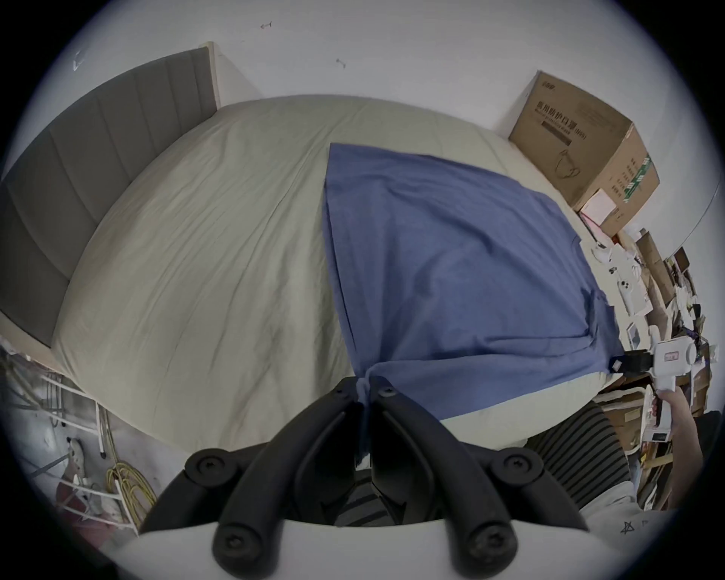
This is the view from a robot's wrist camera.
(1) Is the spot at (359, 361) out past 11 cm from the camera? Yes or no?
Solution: Yes
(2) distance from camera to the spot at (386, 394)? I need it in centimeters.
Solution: 8.3 cm
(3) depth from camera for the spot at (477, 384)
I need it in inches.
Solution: 6.8 in
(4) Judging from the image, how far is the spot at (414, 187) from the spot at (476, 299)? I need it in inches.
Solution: 8.3 in
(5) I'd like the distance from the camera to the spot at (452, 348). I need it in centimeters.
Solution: 19.8 cm
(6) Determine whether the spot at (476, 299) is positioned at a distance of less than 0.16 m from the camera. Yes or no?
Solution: No
